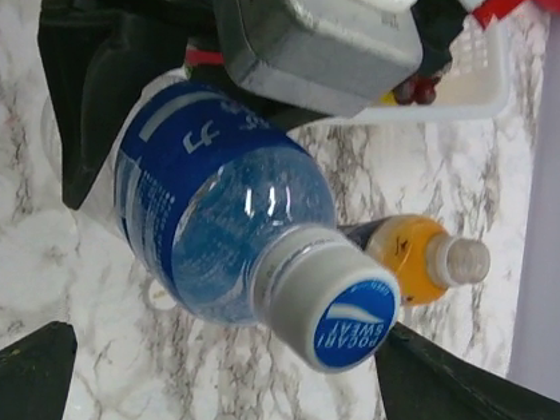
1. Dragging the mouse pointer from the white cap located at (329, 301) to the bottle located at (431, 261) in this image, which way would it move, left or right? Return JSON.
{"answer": "right"}
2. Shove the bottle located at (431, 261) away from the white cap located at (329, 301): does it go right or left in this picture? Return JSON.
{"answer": "right"}
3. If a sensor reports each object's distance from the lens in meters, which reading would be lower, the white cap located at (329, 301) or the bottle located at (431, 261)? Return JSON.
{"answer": "the white cap"}
